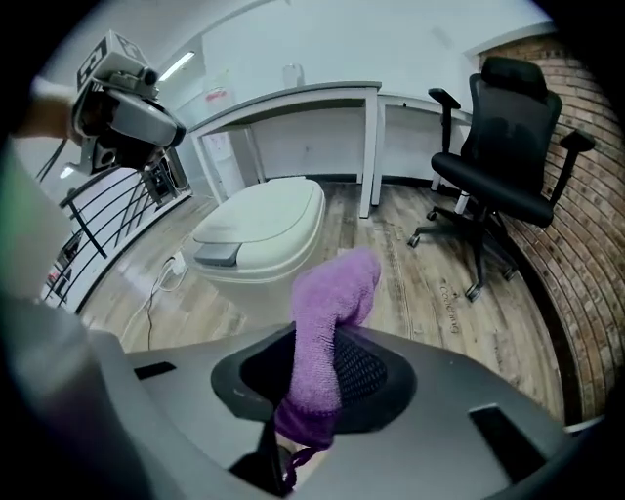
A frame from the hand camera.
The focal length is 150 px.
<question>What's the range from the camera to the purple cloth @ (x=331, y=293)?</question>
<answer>10.1 centimeters, roughly.</answer>
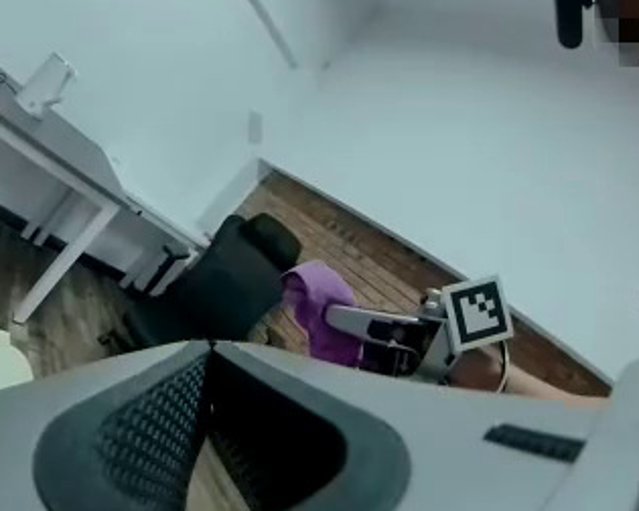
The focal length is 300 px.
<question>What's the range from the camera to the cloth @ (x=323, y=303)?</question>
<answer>37.4 centimeters, roughly.</answer>
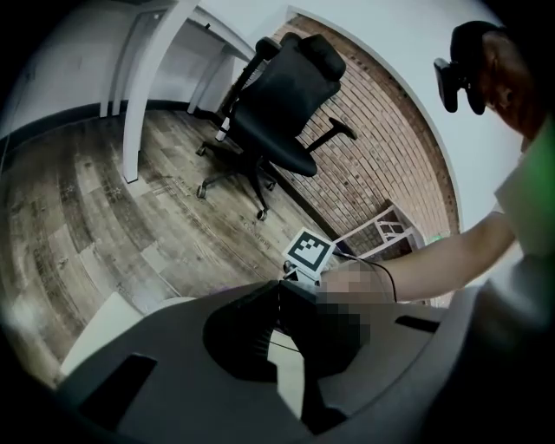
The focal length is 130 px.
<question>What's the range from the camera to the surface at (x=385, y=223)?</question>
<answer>91.9 centimeters, roughly.</answer>
